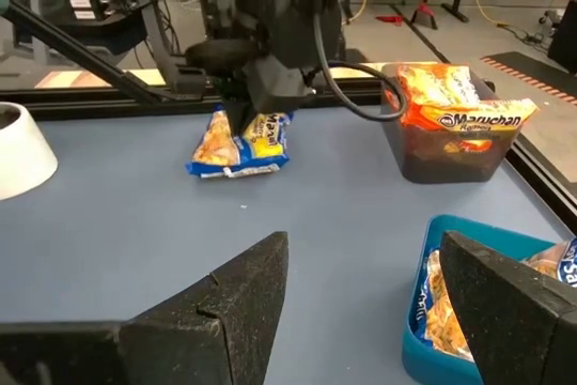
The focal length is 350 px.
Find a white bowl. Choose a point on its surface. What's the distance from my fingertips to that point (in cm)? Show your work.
Where the fingertips would meet: pixel (374, 251), depth ≈ 10.9 cm
White bowl: pixel (21, 150), depth ≈ 37.7 cm
Forward = object depth - fingertip depth = 37.7 - 10.9 = 26.8 cm
Right of the fingertips ≈ -35.6 cm
Down from the fingertips ≈ -6.3 cm
Distance = √(forward² + right² + down²) = √(26.8² + (-35.6)² + (-6.3)²) = 45.0 cm
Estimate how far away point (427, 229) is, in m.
0.29
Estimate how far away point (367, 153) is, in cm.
48.0
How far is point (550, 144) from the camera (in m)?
2.02
